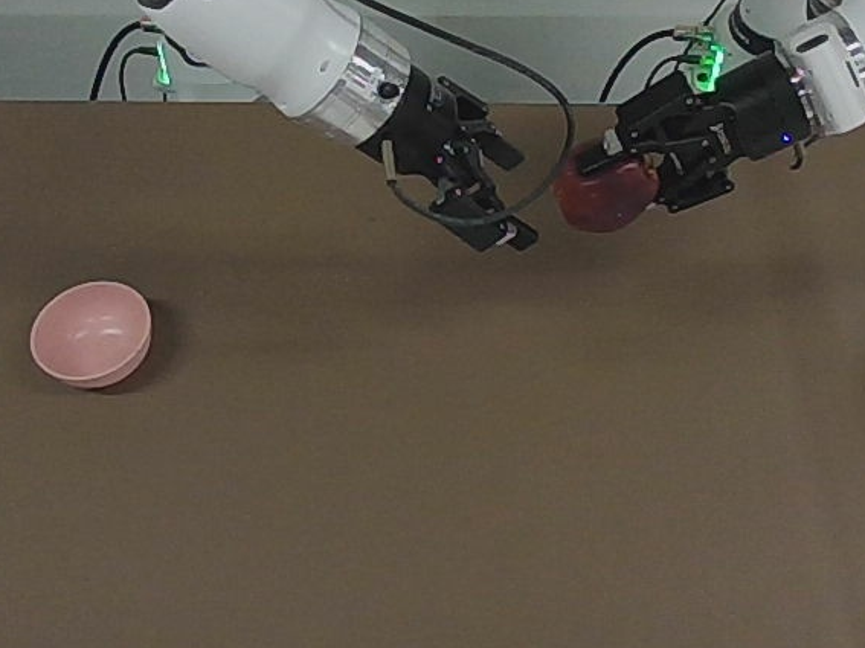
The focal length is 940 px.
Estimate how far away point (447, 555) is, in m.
0.884
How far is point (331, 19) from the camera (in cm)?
62.0
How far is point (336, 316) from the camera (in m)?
1.043
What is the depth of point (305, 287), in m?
1.068
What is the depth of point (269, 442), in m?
0.951
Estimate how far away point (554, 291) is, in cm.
106.7
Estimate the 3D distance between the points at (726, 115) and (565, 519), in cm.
42.0
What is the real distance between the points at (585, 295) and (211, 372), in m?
0.420
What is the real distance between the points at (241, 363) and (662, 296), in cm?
47.4
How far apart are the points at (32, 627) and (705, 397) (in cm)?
68.4
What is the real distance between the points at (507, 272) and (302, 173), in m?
0.294
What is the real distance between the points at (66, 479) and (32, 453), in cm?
5.1
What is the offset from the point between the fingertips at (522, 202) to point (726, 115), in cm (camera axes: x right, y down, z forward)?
15.3, -6.1, -6.8
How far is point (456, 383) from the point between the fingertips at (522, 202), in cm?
27.9
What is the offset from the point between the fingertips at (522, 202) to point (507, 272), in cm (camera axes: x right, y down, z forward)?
-0.1, 5.8, 29.8
